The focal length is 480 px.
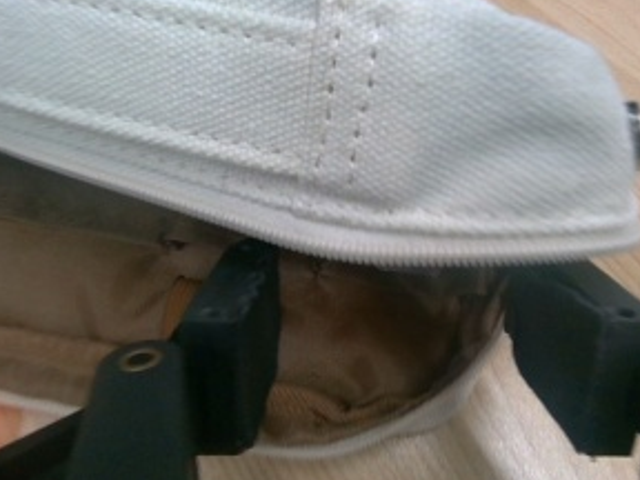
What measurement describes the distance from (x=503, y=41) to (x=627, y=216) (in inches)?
1.18

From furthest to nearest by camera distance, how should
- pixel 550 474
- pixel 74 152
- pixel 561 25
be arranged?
pixel 561 25, pixel 550 474, pixel 74 152

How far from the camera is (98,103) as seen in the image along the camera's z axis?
0.275ft

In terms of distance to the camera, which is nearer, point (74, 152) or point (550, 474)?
point (74, 152)

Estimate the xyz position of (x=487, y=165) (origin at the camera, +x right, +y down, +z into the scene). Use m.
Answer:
(0.026, -0.011, 0.073)

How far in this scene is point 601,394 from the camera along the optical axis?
2.77 inches

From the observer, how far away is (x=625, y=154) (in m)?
0.062

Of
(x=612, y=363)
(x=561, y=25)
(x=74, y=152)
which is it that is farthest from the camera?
(x=561, y=25)

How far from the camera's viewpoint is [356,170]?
0.239 feet

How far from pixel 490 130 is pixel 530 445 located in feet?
0.294

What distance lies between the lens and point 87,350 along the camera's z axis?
141 mm

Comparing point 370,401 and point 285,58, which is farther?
point 370,401

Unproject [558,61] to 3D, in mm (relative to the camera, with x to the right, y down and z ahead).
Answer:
(36, -27, 70)

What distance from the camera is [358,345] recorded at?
134mm

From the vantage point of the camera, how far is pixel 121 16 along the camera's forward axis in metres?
0.081

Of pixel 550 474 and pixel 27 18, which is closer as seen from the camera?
pixel 27 18

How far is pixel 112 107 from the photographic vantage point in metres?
0.083

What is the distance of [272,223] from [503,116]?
0.039 meters

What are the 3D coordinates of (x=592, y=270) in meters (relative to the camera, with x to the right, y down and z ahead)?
(0.048, 0.005, 0.082)

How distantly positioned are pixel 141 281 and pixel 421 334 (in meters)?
0.084

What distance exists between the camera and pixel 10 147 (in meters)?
0.092
